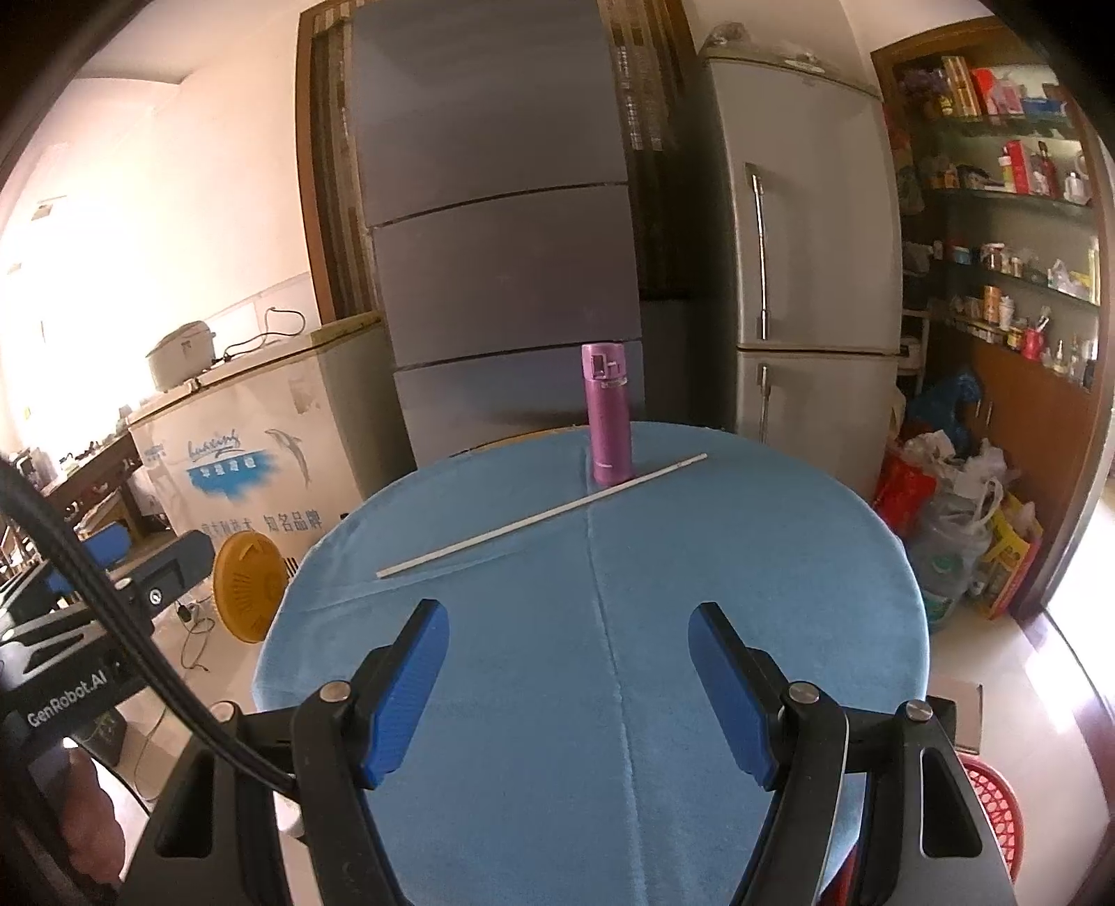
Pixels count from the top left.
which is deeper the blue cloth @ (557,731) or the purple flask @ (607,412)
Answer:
the purple flask
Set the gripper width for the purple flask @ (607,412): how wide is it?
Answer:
approximately 6.3cm
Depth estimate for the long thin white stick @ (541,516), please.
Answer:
approximately 62.5cm
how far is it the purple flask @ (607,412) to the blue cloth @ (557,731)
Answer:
approximately 44.3cm
